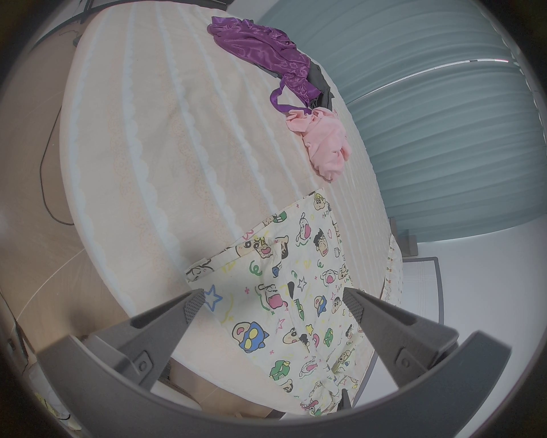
Okay, pixel (308, 170) versus pixel (262, 291): which one's closer to the camera?
pixel (262, 291)
What's the spatial distance between pixel (379, 226) and pixel (243, 208)? No need to be exact.
94 centimeters
How far is pixel (230, 135) beyond pixel (204, 190) as seen from the camera? No need to be exact.
4 centimeters
Range to pixel (231, 307)? No need to be exact.
14 centimeters
Based on this photo, what's the distance between pixel (204, 190) and pixel (231, 307)? No need to be exact.
14 centimeters
Checking: how far is pixel (230, 135) from pixel (262, 291)? No need to be exact.
23 centimeters
Find the difference in distance from the camera, pixel (379, 226) versus pixel (243, 208). No need to be exact.
61 centimeters
